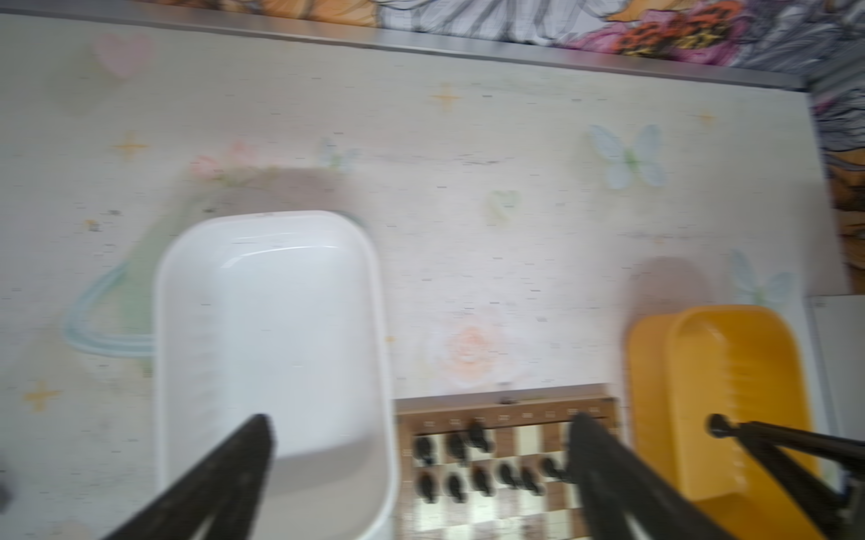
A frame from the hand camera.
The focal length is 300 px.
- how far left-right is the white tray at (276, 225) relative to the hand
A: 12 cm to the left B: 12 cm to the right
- A
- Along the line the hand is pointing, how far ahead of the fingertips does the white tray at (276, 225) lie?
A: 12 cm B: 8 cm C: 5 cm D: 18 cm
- D
